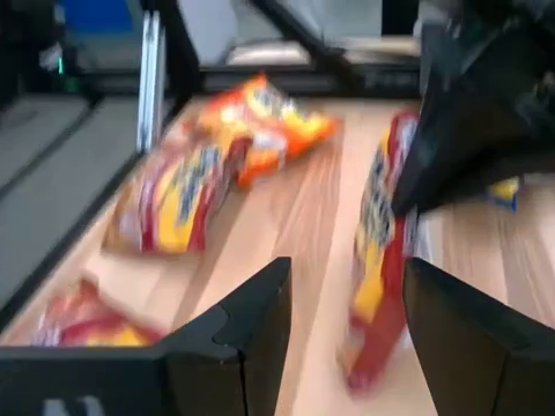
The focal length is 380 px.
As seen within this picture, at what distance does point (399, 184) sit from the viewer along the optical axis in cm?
17.3

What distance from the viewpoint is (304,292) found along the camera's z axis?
0.277 metres

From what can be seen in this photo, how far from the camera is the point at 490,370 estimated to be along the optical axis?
0.195ft

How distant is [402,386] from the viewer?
218 millimetres

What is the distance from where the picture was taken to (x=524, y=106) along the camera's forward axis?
0.122 meters

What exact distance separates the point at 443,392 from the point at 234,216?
11.07 inches

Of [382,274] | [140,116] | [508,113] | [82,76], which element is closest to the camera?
[508,113]

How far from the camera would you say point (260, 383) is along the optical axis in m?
0.074

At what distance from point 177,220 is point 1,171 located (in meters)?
1.964

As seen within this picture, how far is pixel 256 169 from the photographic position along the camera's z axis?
0.359m

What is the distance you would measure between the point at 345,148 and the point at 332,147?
0.045 feet

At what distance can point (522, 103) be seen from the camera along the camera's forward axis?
12.0 centimetres

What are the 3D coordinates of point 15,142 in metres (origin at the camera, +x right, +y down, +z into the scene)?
(-1.344, -0.337, 2.053)

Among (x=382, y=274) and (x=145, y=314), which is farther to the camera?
(x=145, y=314)

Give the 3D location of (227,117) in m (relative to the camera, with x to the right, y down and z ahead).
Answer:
(-0.051, -0.094, 0.394)

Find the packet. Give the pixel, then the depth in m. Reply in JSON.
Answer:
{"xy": [376, 266], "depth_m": 0.164}

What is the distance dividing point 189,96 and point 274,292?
47.2cm

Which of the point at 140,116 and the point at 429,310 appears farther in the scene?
the point at 140,116
